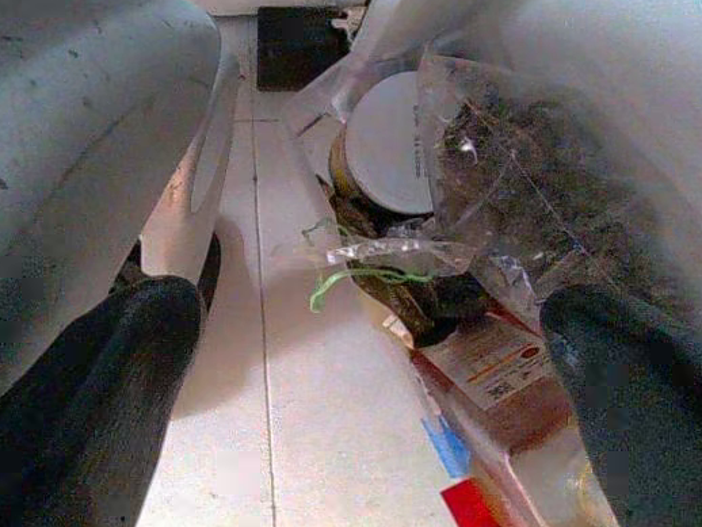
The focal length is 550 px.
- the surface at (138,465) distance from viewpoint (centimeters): 7.6
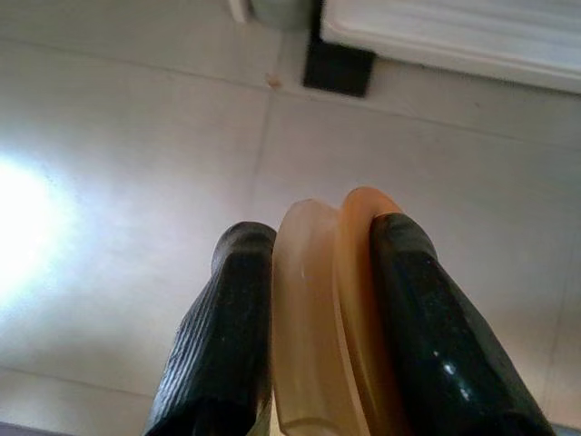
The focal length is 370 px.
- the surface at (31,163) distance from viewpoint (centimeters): 62.4
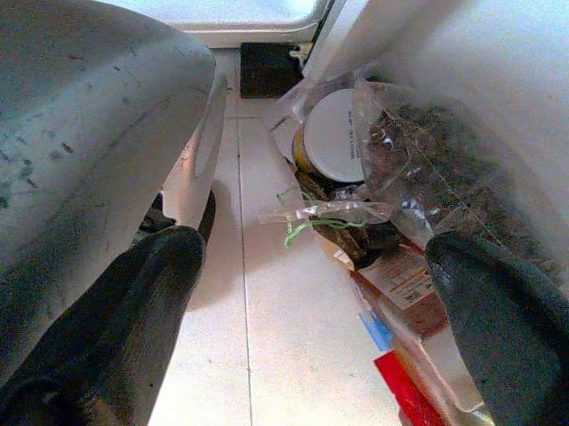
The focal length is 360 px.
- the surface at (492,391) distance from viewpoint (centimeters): 7.7
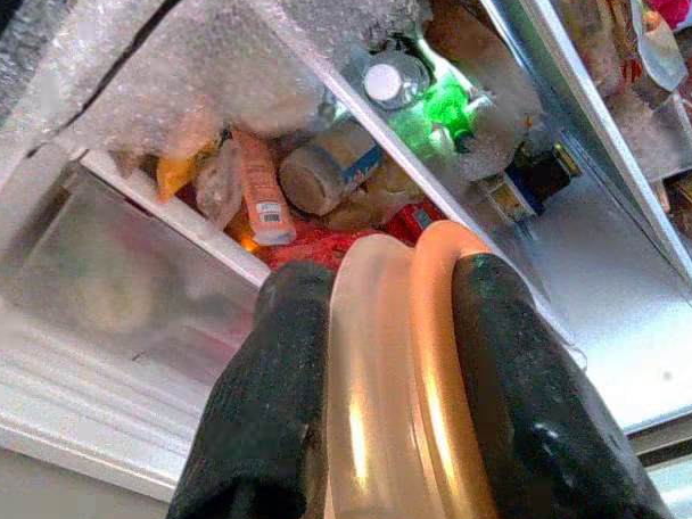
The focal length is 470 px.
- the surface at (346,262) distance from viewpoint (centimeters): 9.9
